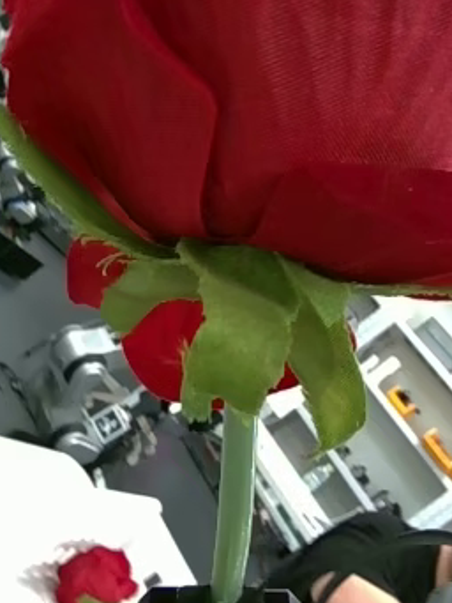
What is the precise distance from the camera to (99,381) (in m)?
2.223

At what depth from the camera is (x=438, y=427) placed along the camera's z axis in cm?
528.5

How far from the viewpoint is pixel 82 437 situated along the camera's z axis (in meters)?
2.335

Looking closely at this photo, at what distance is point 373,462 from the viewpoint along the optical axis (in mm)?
5228

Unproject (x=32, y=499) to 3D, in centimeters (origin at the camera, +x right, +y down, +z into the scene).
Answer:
(-23.7, 24.2, 86.2)

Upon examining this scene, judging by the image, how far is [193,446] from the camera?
519.7 cm

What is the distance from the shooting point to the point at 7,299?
12.478ft

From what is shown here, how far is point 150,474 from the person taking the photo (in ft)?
13.011

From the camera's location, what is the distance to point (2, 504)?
2.588 ft

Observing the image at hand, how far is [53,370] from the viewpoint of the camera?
7.224 ft
